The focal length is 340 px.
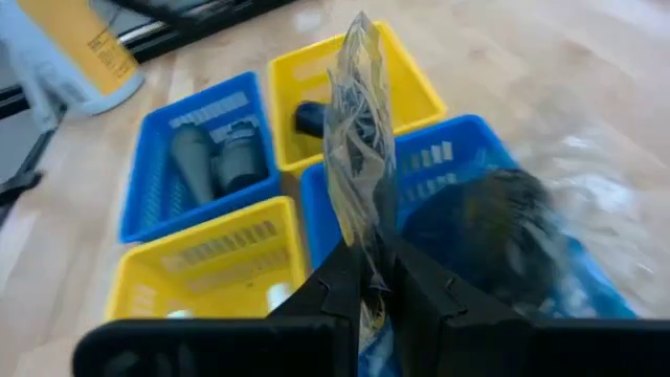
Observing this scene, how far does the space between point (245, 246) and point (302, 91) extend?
176mm

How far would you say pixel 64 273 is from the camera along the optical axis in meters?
0.294

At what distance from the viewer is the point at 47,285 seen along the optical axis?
0.292 m

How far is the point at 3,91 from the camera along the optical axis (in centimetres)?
59.0

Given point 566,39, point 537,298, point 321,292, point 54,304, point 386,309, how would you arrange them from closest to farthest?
point 321,292
point 386,309
point 537,298
point 54,304
point 566,39

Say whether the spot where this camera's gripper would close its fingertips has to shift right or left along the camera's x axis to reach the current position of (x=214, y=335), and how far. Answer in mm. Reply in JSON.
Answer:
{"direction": "left", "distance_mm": 23}

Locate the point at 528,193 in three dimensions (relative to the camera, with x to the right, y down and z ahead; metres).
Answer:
(0.076, 0.001, 0.134)

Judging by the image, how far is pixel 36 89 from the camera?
48.4 centimetres

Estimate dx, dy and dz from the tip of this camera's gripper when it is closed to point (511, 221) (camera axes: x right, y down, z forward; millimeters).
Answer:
(55, -7, 18)

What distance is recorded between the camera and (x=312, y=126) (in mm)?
269

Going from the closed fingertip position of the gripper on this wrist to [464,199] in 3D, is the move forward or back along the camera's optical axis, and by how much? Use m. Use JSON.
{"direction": "forward", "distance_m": 0.037}

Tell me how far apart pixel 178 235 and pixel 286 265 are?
0.073m

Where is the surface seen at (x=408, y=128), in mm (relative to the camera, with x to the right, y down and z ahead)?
(44, -38, 207)

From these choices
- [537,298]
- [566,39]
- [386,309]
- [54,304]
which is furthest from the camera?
[566,39]

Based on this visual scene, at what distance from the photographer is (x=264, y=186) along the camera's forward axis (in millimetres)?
212

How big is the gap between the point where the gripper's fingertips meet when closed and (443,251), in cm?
4.5

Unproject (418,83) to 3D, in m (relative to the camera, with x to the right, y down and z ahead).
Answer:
(0.057, -0.075, 0.237)

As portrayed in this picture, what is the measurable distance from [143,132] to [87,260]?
0.124 m

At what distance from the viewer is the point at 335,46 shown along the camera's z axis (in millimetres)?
311

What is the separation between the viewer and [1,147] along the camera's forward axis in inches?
19.50

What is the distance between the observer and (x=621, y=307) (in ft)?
0.393

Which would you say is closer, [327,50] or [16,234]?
[327,50]

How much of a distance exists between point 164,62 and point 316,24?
0.838 ft

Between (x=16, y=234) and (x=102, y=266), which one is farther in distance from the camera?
(x=16, y=234)

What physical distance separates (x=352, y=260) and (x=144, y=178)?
23.9 cm

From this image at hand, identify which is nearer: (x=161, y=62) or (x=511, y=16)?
(x=511, y=16)

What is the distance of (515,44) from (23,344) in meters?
0.490
